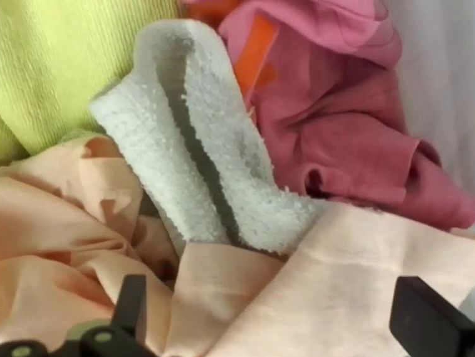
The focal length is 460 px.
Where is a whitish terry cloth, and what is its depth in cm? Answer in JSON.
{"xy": [172, 117], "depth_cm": 18.1}
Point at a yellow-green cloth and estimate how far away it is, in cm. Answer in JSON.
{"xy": [41, 49], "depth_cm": 21.5}
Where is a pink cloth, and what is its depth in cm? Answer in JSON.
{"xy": [348, 157], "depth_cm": 20.1}
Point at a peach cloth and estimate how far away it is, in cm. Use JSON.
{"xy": [41, 236], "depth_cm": 23.8}
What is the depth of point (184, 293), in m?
0.192
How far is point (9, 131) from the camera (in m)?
0.253
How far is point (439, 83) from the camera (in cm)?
18.1
